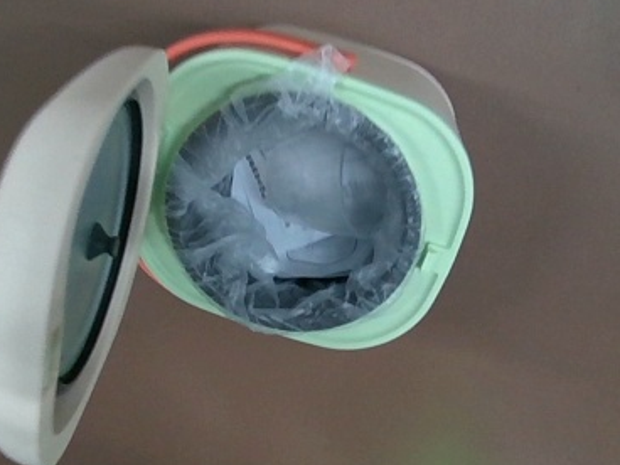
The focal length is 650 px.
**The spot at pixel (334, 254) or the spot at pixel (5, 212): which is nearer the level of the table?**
the spot at pixel (334, 254)

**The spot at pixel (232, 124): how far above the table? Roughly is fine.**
17 cm

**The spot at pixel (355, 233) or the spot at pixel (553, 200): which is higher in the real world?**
the spot at pixel (355, 233)

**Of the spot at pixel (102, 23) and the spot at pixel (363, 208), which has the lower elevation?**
the spot at pixel (102, 23)

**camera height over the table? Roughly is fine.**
50 cm

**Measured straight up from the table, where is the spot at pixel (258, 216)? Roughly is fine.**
17 cm

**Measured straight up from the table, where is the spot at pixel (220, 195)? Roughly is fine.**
17 cm

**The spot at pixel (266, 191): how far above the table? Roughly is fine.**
17 cm

